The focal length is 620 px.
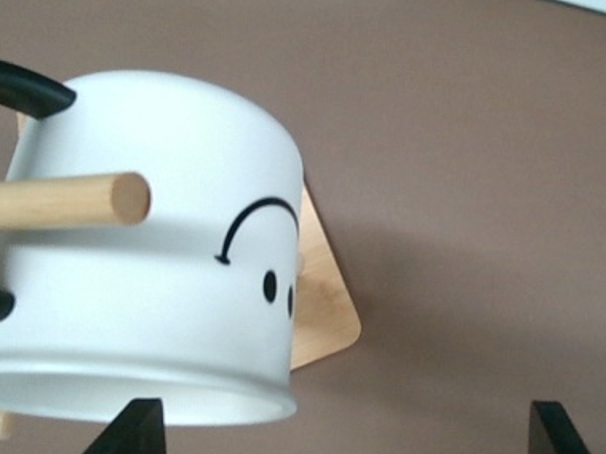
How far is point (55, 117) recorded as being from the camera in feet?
0.576

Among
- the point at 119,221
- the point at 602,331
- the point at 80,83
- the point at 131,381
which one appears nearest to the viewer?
the point at 119,221

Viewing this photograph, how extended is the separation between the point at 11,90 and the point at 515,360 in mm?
351

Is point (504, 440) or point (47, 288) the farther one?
point (504, 440)

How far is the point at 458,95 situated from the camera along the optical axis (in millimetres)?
438

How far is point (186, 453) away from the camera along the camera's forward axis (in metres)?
0.445

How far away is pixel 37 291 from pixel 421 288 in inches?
12.27

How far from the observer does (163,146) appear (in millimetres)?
165

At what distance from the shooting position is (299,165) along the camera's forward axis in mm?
203

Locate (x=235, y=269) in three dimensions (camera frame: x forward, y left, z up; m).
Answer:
(0.165, 0.017, -0.011)

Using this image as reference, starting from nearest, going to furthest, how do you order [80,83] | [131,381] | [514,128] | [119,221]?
[119,221]
[80,83]
[131,381]
[514,128]

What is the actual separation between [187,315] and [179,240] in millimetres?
19

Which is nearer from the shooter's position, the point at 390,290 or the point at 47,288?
the point at 47,288

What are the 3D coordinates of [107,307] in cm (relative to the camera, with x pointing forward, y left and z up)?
(14.9, 4.4, -1.8)

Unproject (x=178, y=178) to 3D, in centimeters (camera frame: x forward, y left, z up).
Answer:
(16.3, 3.1, 1.3)

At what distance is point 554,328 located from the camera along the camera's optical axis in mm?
407

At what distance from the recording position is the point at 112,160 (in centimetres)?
16.4

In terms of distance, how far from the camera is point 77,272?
152 mm

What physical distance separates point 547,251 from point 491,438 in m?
0.132

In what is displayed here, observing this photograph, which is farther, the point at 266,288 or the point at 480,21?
the point at 480,21

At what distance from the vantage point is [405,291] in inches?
16.91

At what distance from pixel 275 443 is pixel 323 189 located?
0.585ft

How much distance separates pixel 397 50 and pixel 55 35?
0.267 meters
